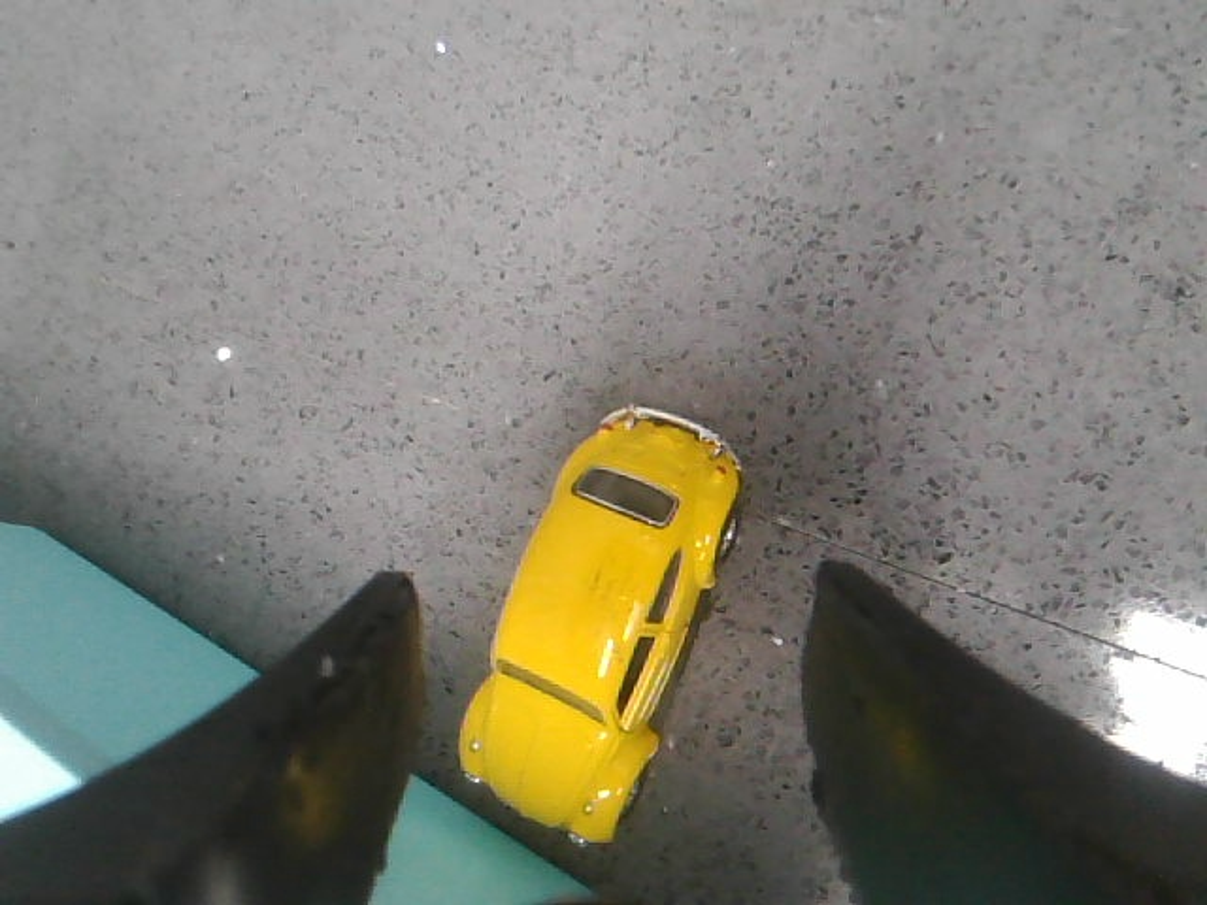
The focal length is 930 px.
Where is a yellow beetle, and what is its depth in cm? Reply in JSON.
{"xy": [638, 523], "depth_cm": 22.5}
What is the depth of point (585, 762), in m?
0.22
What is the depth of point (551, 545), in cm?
22.7
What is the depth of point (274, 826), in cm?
6.6
